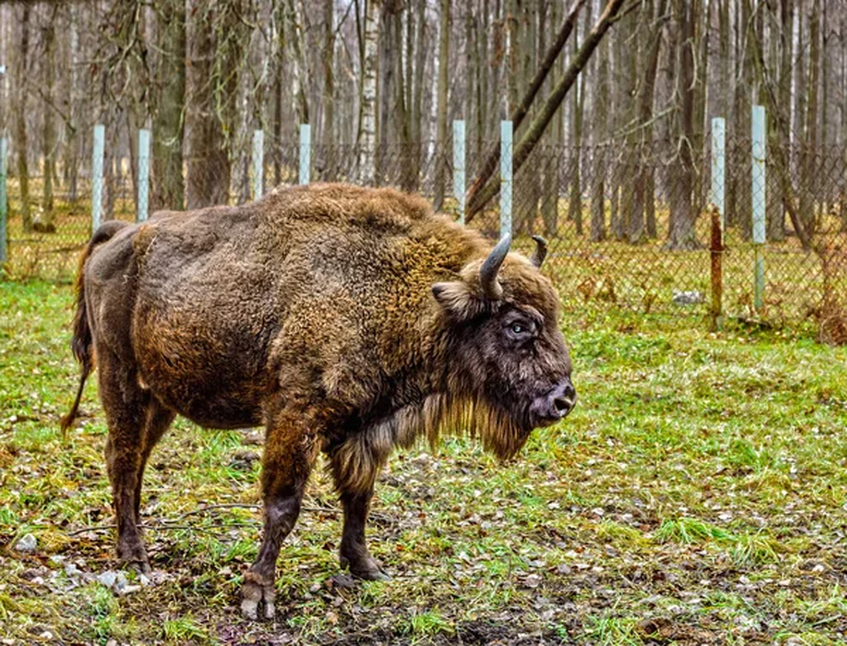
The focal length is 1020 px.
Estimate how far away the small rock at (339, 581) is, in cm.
542.2
